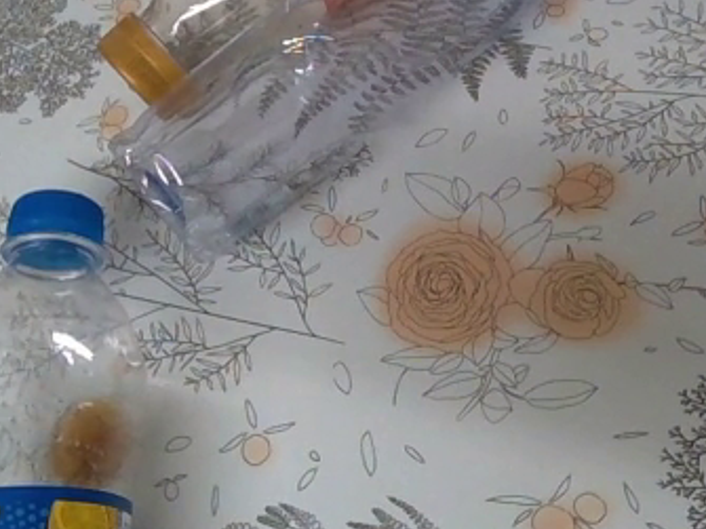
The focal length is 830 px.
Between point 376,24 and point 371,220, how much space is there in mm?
71

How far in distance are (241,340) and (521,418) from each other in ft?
0.30

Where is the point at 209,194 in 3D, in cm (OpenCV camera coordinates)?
(-4.8, -2.4, 27.8)

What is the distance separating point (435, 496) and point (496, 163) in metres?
0.11

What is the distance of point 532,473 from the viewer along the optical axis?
0.24 metres

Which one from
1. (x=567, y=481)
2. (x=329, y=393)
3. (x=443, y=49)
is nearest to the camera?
(x=567, y=481)

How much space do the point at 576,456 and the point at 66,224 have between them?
0.17 m

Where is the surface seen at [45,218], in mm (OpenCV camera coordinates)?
(-95, -15, 255)

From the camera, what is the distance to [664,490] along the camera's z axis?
0.23 metres

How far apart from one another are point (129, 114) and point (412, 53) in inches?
4.54

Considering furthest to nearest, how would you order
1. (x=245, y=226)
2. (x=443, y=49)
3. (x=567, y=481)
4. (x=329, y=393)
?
(x=443, y=49) > (x=245, y=226) > (x=329, y=393) > (x=567, y=481)

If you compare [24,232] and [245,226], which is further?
[245,226]

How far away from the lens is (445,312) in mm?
264

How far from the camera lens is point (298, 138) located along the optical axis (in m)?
0.30

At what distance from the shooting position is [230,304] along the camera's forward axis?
0.28m

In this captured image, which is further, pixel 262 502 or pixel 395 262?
pixel 395 262

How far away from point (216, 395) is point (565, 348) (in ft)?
0.36

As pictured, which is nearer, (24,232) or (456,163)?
(24,232)

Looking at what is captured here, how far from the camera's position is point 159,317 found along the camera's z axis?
0.28 m

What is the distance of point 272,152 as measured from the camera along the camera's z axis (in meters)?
0.30

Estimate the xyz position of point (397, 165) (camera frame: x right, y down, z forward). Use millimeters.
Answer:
(16, -35, 290)

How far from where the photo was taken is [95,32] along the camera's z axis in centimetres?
35.0

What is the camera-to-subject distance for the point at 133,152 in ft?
0.86
